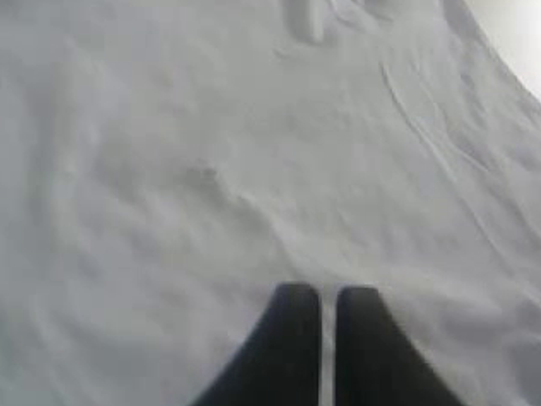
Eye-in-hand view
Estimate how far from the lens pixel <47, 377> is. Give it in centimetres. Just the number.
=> 29.9
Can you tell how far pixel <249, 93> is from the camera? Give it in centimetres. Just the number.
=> 40.7
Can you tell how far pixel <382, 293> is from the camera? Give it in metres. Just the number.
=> 0.394
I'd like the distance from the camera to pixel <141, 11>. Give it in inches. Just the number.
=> 15.5
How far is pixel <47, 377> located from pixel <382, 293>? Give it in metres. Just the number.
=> 0.160
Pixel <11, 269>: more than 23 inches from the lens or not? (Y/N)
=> N
